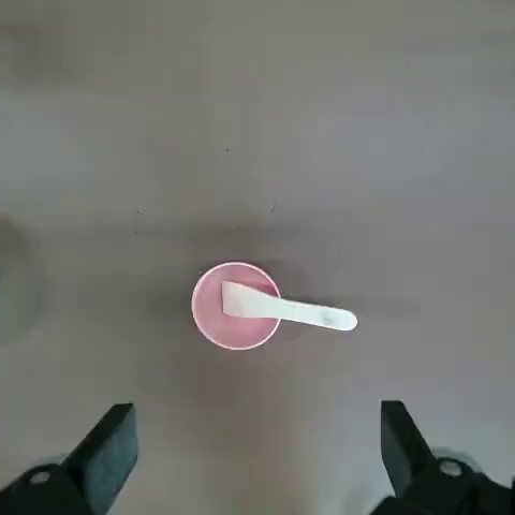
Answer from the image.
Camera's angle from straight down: 13°
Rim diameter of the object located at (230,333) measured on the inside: 10.6 cm
